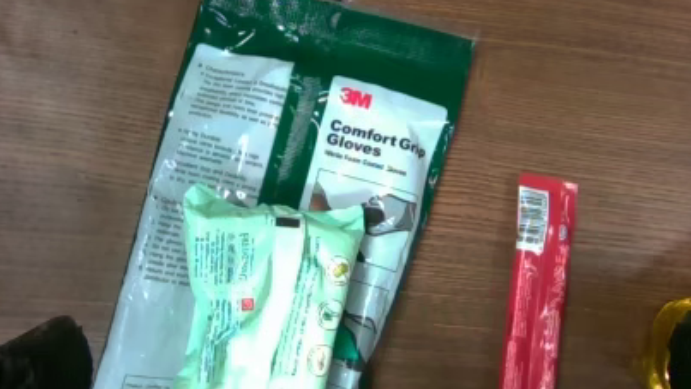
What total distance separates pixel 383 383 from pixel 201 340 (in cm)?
9.3

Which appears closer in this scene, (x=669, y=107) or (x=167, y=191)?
(x=167, y=191)

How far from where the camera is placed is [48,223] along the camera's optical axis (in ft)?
0.91

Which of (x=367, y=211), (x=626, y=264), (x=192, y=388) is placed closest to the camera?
(x=192, y=388)

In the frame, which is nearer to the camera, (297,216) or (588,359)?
(297,216)

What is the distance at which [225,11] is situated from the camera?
0.28 m

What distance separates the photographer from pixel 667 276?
11.51 inches

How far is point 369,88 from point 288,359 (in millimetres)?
132

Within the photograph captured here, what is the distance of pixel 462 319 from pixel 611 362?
0.08 meters

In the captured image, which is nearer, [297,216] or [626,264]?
[297,216]

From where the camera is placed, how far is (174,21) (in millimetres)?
285

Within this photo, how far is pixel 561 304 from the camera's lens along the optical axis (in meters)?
0.28

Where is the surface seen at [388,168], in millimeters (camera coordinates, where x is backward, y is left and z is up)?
(-271, -21, 13)

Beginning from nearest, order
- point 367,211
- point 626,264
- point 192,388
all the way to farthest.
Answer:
point 192,388
point 367,211
point 626,264

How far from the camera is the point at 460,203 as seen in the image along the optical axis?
28.8 cm

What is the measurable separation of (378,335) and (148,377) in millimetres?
105

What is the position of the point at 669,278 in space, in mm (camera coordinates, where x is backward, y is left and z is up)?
(-292, -175, -45)

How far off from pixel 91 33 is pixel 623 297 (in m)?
0.31

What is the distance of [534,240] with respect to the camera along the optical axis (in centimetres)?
28.0

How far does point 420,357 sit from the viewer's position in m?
0.28

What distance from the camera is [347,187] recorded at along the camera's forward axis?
270 mm

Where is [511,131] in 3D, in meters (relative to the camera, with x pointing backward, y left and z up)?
(-0.292, -0.089, 0.034)

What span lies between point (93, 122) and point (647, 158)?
0.29 m
